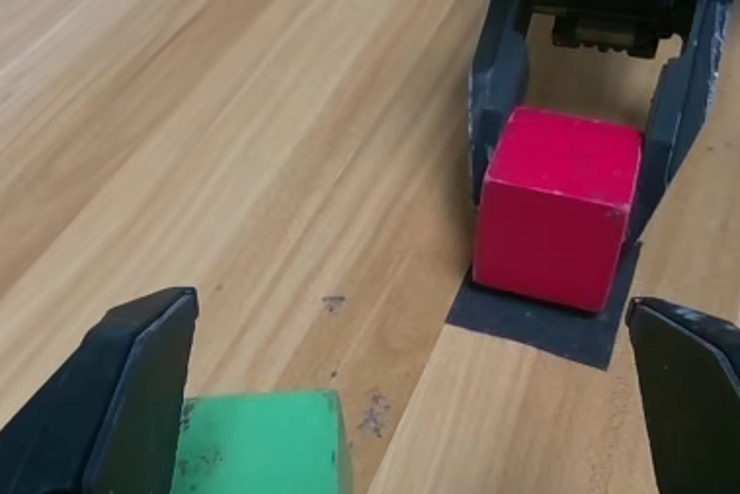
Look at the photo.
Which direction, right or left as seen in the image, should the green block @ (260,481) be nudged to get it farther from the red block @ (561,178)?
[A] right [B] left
B
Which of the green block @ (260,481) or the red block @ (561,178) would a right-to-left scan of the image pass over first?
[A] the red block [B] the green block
A
